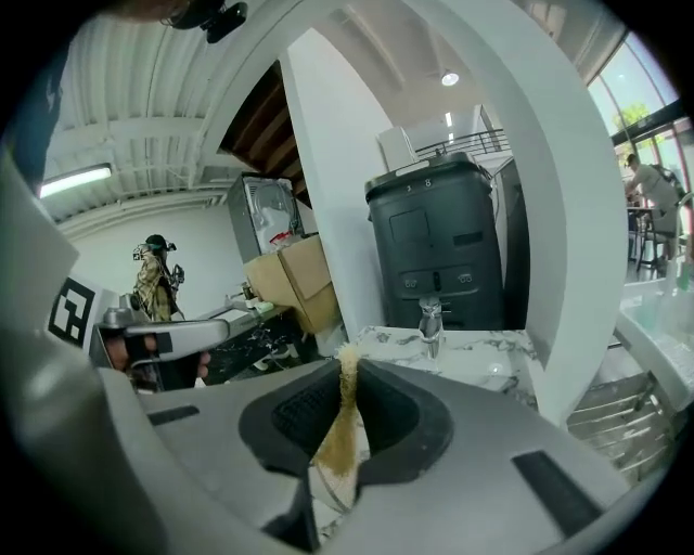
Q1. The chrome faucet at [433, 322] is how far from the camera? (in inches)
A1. Looks like 12.6 in.

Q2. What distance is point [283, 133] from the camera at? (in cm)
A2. It's roughly 141.6 cm from the lens.

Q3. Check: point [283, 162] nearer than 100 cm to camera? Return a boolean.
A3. false

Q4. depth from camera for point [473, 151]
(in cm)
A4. Around 327.9 cm.

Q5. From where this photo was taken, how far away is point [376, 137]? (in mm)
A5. 1474 mm from the camera.

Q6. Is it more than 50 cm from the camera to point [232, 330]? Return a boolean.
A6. true

